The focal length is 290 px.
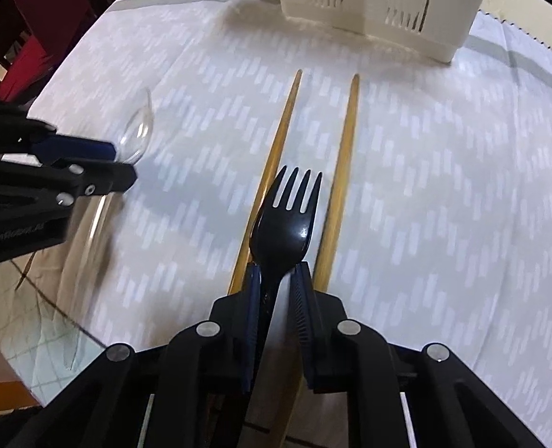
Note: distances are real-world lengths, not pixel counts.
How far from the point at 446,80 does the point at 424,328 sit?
5.90 inches

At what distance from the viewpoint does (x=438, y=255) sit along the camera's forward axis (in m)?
0.126

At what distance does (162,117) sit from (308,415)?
0.621 ft

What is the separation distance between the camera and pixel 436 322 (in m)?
0.119

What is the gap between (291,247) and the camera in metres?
0.125

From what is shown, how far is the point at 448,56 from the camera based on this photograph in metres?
0.144

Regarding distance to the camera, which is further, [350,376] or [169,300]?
[169,300]

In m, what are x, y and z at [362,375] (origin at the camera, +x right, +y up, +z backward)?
(0.020, -0.035, -0.059)

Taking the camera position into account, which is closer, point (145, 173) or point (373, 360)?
point (373, 360)

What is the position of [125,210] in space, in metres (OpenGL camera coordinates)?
(-0.088, 0.007, -0.155)

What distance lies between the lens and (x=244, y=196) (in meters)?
0.147

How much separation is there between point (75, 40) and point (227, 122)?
1154 millimetres

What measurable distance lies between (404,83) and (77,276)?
0.235 metres

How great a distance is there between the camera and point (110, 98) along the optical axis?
182 millimetres

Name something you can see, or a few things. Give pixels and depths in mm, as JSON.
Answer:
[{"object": "spoon", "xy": [138, 129], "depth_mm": 169}, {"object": "black plastic fork", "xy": [281, 227], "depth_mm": 129}]

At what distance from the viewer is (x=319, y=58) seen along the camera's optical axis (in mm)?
163

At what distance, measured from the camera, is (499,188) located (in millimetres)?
128

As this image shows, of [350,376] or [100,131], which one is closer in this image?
[350,376]
